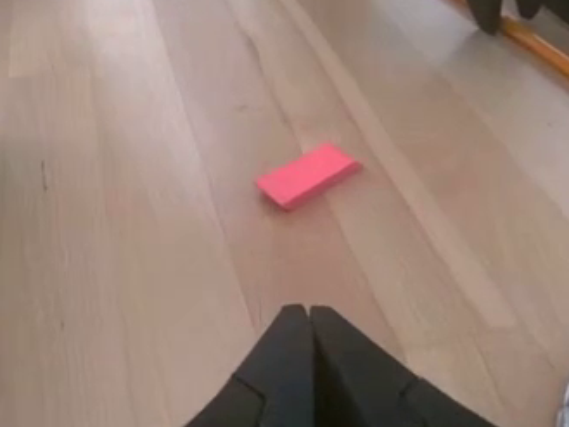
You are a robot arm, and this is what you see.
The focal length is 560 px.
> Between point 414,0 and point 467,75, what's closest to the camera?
point 467,75
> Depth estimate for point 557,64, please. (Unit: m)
0.323 m
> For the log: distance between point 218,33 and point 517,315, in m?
0.246 m
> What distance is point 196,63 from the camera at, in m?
0.335 m
